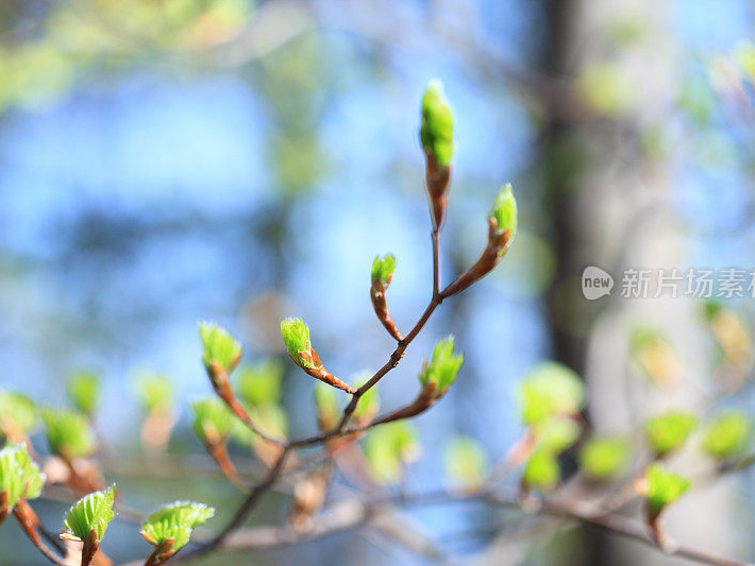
(1) Set the gripper width for the small green sprout at <437, 124>: how wide is it? I need it in m.
Solution: About 0.005 m, judging by the image.
(2) Depth of the small green sprout at <437, 124> from the viewer? I need it in m.
Solution: Depth: 0.159 m.
(3) Give an estimate of the overall length of the small green sprout at <437, 124>. I need it in m.
Solution: Around 0.015 m, longest side.
